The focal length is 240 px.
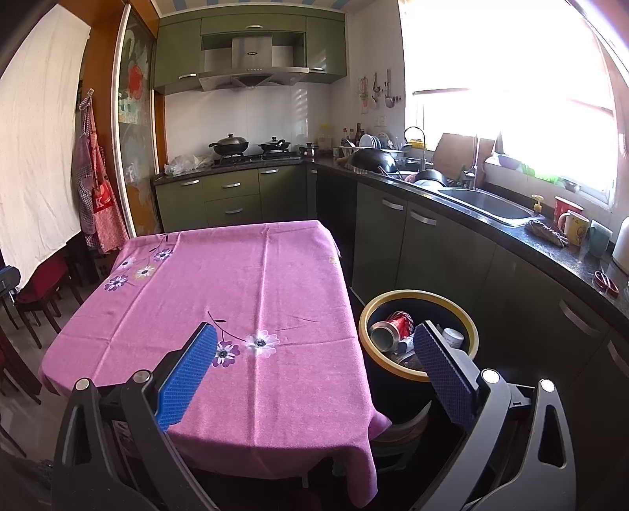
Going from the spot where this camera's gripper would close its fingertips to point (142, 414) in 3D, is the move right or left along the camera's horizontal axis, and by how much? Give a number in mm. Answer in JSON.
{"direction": "left", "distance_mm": 51}

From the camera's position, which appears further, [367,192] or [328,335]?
[367,192]

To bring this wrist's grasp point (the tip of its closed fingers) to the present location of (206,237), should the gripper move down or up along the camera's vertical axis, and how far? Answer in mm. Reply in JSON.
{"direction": "up", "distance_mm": 100}

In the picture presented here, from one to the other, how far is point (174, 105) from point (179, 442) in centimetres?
259.7

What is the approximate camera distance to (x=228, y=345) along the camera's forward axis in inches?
12.42

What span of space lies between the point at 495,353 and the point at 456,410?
70.5 cm

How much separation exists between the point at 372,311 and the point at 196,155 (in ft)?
7.55

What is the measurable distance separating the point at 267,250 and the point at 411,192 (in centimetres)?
56.8

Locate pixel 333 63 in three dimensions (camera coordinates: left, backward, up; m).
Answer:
(-0.211, -1.694, 1.829)

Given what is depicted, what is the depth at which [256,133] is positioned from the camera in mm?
2131

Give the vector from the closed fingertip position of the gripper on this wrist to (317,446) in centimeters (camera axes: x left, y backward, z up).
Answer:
(-0.5, -6.2, -15.2)

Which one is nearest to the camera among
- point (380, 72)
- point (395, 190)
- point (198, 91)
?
point (395, 190)

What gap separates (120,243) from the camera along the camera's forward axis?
1.17 m

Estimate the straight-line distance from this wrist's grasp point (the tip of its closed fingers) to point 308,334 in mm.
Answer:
221

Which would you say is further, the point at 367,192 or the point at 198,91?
the point at 198,91

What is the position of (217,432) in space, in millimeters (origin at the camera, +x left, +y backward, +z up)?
(101, -198, -186)

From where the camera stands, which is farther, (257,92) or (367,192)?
(257,92)

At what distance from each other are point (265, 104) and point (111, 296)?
7.563 feet

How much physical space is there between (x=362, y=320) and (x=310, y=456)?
0.878 feet

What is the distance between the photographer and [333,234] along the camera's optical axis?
1.62 metres

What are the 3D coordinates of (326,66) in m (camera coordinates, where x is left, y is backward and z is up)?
(-0.144, -1.690, 1.777)

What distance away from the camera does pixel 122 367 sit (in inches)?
9.93

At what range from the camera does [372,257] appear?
118.3 cm

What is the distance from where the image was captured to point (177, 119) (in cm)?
180.6

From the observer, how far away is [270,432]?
0.20 meters

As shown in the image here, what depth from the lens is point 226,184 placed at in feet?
5.89

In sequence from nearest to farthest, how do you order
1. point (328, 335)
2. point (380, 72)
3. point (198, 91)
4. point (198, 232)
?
point (328, 335)
point (198, 232)
point (380, 72)
point (198, 91)
